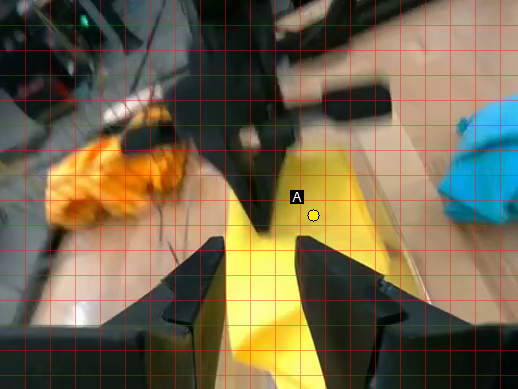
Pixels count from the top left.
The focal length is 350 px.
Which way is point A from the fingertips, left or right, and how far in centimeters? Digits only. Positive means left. -5.6
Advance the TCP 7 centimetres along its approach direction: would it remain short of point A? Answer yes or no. yes
